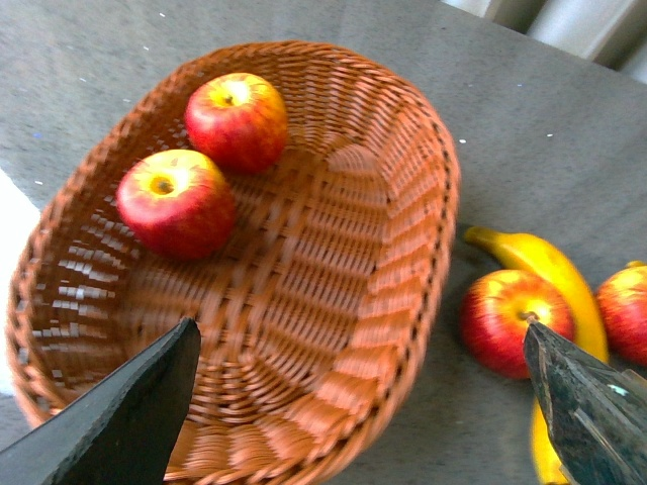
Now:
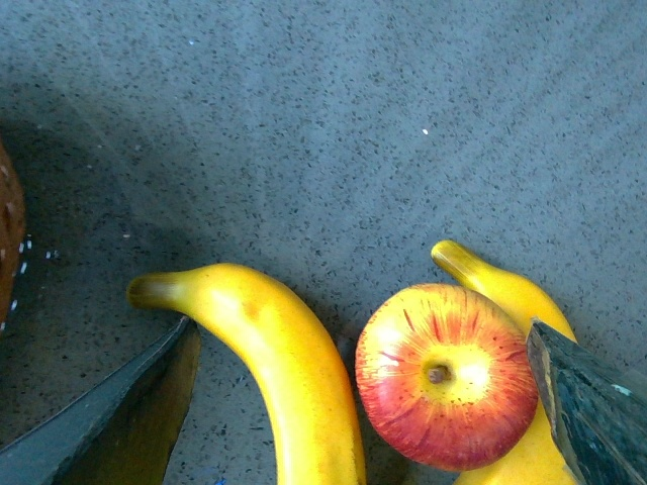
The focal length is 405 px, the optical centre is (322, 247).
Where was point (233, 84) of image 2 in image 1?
[495, 153]
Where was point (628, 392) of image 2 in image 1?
on the gripper
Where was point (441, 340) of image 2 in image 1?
out of view
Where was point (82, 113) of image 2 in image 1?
hidden
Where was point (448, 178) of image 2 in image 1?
[628, 226]
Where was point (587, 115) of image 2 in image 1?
out of view
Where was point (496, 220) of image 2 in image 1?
out of view
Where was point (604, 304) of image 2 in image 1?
out of view
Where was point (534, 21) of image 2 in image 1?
out of view
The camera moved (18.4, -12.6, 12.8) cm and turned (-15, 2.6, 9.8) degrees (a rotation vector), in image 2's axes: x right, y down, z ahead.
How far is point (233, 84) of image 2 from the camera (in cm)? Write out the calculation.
In image 1: (495, 153)
Lens distortion: small
Corrected for the turn = (495, 153) rotated by (15, -2.6, -9.8) degrees = (462, 4)
Shift in x = 462 - 233 = 229 px
Pixels from centre = 462 - 322 = 140 px
Depth = (focal length * move right - pixels from centre * move ahead) / shift = (405 * 18.4 - 140 * 12.8) / 229 = (7452 - 1792) / 229 = 5660 / 229 = 24.7 cm
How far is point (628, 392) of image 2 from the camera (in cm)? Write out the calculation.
In image 1: it moves with the camera, so can't triangulate
Estimated depth ~ 7.3 cm
